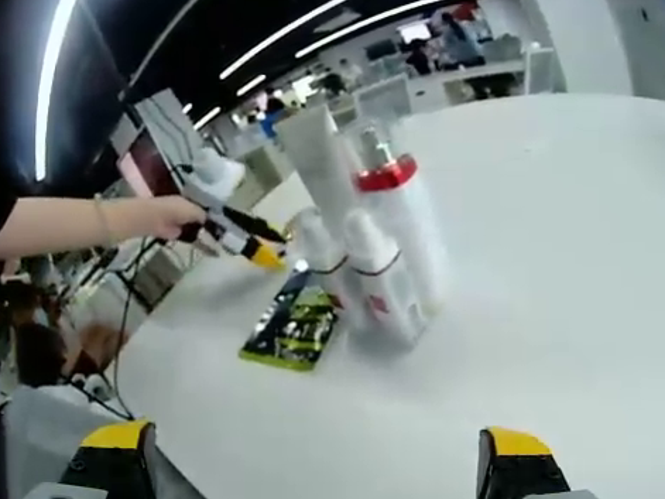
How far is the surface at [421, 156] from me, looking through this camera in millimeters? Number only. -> 595
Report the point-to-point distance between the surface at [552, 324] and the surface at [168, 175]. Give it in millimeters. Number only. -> 805
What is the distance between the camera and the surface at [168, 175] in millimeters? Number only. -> 670
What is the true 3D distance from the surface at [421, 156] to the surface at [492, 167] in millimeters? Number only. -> 196
